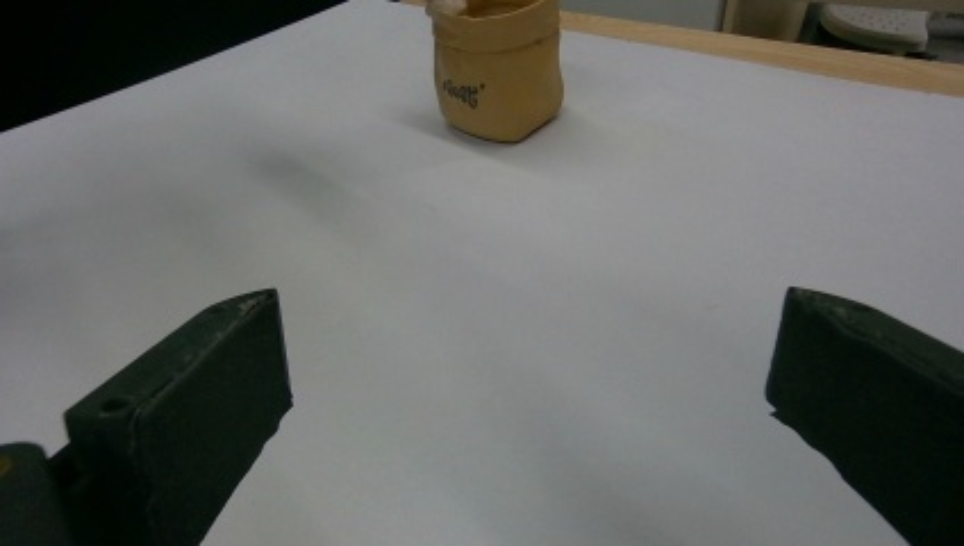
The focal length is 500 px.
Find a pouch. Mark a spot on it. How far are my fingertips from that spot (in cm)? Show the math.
Where the fingertips would meet: pixel (520, 301), depth ≈ 11.2 cm
Pouch: pixel (496, 71), depth ≈ 28.1 cm
Ahead = object depth − fingertip depth = 28.1 − 11.2 = 16.9 cm
Right of the fingertips ≈ 0.0 cm
Down from the fingertips ≈ -12.1 cm
Total distance = √(ahead² + right² + down²) = √(16.9² + 0.0² + (-12.1)²) = 20.8 cm
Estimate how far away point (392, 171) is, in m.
0.311
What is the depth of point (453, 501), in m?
0.156
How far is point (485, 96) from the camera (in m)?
0.292
